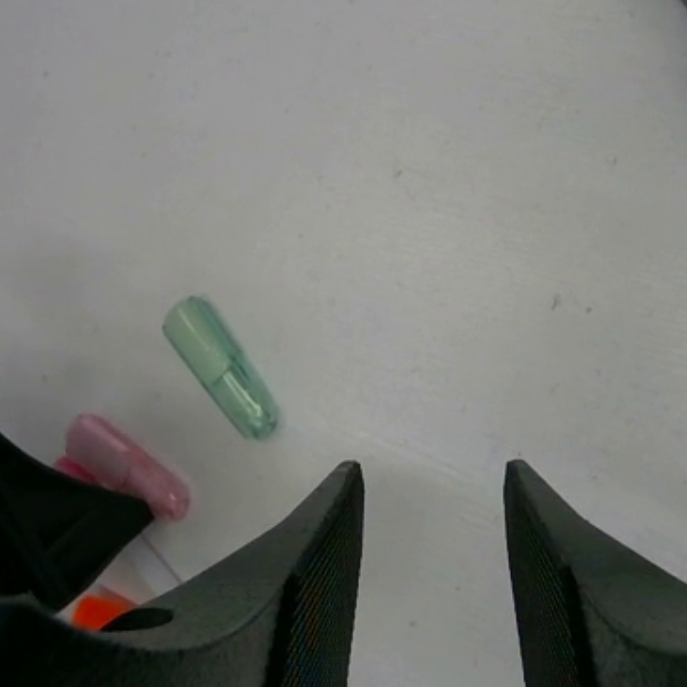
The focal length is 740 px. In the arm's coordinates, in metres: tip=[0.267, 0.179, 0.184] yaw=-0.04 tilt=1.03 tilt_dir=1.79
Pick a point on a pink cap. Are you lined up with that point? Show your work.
Pink cap: pixel (126, 466)
Going straight down, the gripper lands at: (598, 451)
Offset right in the picture ≈ -0.243 m
Offset up in the picture ≈ -0.010 m
Picture right, in the arm's axes = (cos(yaw), sin(yaw)) = (cos(-0.04), sin(-0.04)) = (0.999, -0.040)
Picture up, in the arm's axes = (-sin(yaw), cos(yaw)) = (0.040, 0.999)
Move = offset right · picture right + offset up · picture up = -0.243 · (0.999, -0.040) + (-0.010) · (0.040, 0.999) = (-0.243, 0.000) m
Target = tip + move = (0.267, 0.179) + (-0.243, 0.000) = (0.024, 0.179) m
Length of the move = √((-0.243)² + 0.000²) = 0.243 m
Lined up (within 0.02 m)? 0.243 ≥ 0.02, so no
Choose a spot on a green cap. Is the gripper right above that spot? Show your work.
Green cap: pixel (220, 366)
Going straight down, the gripper lands at: (598, 451)
Offset right in the picture ≈ -0.187 m
Offset up in the picture ≈ 0.042 m
Picture right, in the arm's axes = (cos(yaw), sin(yaw)) = (cos(-0.04), sin(-0.04)) = (0.999, -0.040)
Picture up, in the arm's axes = (-sin(yaw), cos(yaw)) = (0.040, 0.999)
Move = offset right · picture right + offset up · picture up = -0.187 · (0.999, -0.040) + 0.042 · (0.040, 0.999) = (-0.185, 0.049) m
Target = tip + move = (0.267, 0.179) + (-0.185, 0.049) = (0.082, 0.228) m
Length of the move = √((-0.185)² + 0.049²) = 0.191 m
Lined up (within 0.02 m)? 0.191 ≥ 0.02, so no
